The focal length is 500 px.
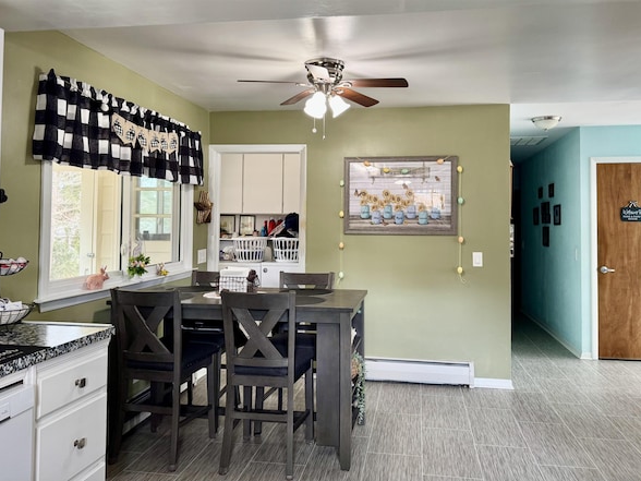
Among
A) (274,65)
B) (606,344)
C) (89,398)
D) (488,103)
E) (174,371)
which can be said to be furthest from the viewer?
(606,344)

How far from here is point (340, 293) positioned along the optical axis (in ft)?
11.1

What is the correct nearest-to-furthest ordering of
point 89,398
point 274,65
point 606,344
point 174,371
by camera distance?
1. point 89,398
2. point 174,371
3. point 274,65
4. point 606,344

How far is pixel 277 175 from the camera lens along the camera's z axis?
5857 millimetres

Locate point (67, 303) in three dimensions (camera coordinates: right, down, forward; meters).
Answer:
(-1.42, 0.35, 2.81)

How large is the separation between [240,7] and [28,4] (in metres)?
0.86

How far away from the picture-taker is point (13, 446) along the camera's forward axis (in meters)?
1.57

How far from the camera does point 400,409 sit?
149 inches

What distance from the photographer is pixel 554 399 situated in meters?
4.02

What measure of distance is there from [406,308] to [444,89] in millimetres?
1871

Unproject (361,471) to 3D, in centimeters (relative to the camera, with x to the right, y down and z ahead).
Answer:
(23, 128, 279)

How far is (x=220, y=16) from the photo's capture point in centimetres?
217

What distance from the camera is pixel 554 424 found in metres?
3.49

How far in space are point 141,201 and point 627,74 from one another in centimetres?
354

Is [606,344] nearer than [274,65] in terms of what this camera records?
No

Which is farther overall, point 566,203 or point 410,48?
point 566,203

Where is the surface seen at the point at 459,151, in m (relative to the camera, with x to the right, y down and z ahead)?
(1.22, -0.78, 4.44)

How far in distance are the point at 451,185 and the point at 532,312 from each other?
4.08m

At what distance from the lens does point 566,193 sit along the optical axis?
5.82 m

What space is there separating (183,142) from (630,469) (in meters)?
3.72

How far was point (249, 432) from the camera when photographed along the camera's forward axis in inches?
127

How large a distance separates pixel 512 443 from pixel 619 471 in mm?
578
